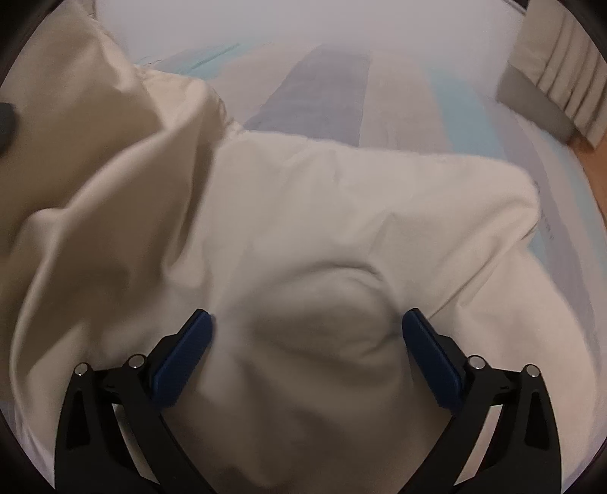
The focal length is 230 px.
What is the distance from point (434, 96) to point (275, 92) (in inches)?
12.42

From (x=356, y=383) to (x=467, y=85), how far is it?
0.746 meters

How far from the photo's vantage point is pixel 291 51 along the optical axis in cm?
43.3

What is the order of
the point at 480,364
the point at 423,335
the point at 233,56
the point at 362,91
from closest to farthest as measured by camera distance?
the point at 480,364, the point at 423,335, the point at 362,91, the point at 233,56

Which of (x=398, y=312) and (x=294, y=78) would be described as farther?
(x=294, y=78)

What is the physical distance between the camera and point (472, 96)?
14.97 inches

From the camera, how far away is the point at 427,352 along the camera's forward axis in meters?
0.086

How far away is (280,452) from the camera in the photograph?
9.2 cm

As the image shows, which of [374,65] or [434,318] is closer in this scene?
[434,318]

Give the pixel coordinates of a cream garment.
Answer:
(342, 213)

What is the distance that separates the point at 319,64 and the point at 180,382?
56.1cm

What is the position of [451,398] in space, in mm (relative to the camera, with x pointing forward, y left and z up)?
(60, -52, -53)

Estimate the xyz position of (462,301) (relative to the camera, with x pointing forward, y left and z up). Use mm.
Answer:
(114, -91, -30)

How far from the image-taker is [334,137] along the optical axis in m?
0.269

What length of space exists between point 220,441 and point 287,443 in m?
0.037

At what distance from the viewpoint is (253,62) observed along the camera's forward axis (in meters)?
0.403

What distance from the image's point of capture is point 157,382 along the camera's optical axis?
0.060 m

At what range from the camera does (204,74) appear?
1.253ft
